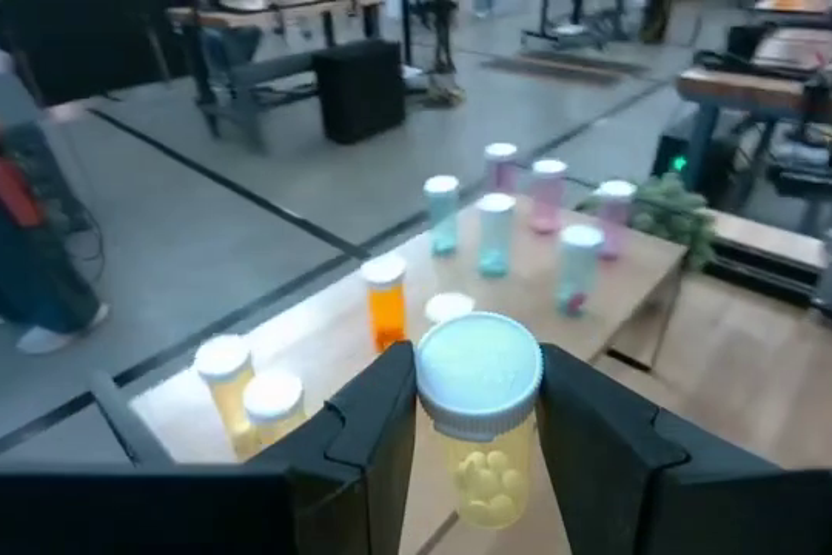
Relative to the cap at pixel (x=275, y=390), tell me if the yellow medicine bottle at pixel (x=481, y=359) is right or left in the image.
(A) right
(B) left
A
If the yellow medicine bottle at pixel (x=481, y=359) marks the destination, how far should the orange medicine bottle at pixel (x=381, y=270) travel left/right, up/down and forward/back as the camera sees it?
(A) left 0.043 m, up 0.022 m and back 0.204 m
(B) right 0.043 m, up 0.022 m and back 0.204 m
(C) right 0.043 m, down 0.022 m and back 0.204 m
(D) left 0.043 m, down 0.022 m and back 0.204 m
C
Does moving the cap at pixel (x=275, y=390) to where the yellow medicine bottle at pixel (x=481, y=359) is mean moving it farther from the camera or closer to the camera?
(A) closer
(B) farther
A
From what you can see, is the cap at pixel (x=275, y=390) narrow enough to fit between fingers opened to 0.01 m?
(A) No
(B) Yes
A
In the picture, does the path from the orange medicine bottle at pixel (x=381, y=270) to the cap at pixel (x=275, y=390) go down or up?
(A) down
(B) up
A
